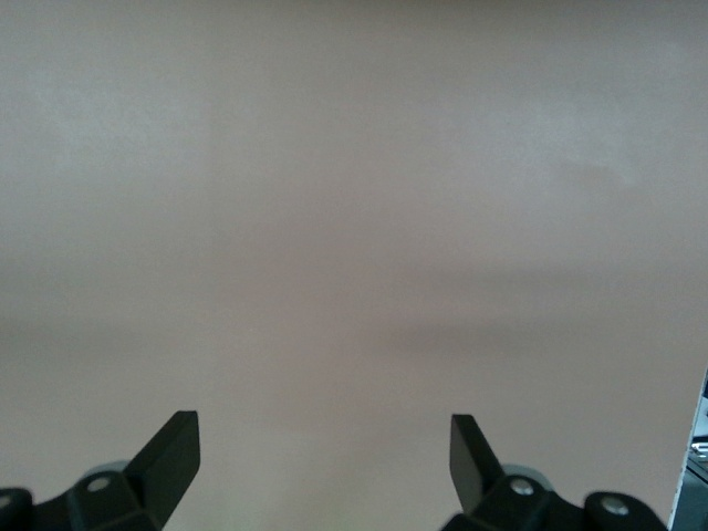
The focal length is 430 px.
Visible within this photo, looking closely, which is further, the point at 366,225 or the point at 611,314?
the point at 611,314

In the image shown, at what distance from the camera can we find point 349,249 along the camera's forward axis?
22.64 inches

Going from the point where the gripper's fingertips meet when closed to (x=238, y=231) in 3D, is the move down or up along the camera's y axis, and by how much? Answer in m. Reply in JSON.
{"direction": "up", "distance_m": 0.106}

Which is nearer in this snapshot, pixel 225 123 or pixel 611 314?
pixel 225 123

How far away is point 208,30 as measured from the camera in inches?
19.99

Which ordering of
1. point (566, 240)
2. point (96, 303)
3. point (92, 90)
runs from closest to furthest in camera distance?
point (92, 90), point (96, 303), point (566, 240)

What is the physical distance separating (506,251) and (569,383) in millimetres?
233

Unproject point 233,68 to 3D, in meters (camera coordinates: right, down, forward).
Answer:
(-0.150, -0.243, 0.518)

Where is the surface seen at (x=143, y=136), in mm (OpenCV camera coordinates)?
(-263, -161, 524)

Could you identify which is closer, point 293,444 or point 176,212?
point 176,212

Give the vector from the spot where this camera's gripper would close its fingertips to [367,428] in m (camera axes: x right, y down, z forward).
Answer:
(0.027, 0.178, 0.465)

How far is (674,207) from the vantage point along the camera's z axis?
60.6 cm

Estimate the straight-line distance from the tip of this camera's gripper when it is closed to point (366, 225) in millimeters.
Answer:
424

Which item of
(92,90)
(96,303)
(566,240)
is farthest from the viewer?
(566,240)

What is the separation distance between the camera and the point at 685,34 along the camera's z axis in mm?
560

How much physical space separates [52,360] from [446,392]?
21.45 inches

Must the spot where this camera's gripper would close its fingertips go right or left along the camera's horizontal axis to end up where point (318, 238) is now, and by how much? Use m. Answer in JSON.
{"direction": "left", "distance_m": 0.041}

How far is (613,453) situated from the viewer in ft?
2.217

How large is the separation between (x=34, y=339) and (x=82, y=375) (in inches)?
2.98

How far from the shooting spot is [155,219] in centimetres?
54.4

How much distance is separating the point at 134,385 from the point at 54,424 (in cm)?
12.3

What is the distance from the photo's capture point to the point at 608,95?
0.567 metres

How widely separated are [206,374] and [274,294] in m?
0.148

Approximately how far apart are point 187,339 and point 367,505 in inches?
14.66

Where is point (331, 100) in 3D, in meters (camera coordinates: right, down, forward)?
(-0.032, -0.210, 0.537)

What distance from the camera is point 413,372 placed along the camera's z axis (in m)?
0.618

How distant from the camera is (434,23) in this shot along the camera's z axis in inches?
20.85
